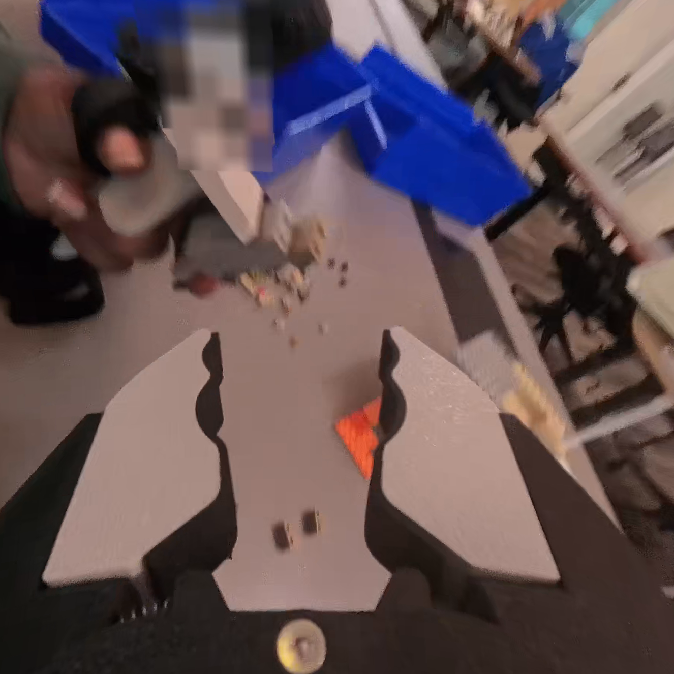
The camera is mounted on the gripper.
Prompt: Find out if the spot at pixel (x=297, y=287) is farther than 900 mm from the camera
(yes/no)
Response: no

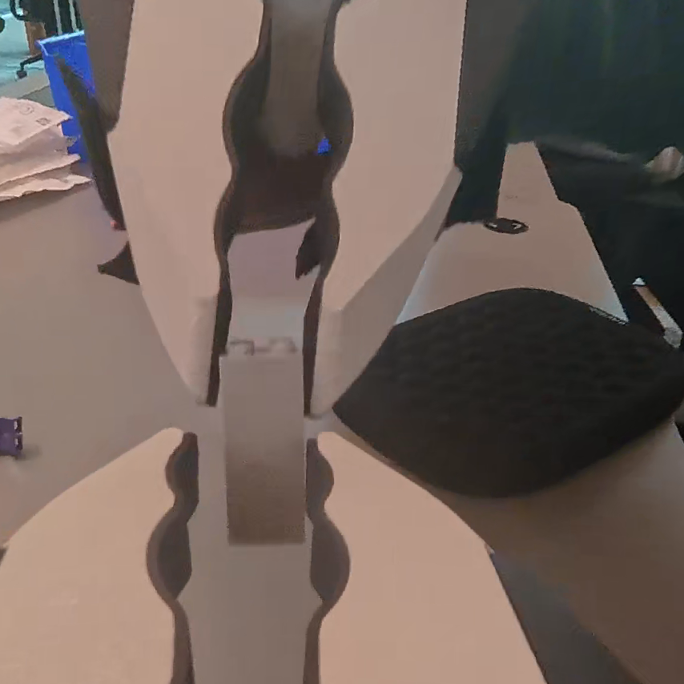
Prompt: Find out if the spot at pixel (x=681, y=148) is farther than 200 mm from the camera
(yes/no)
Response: yes

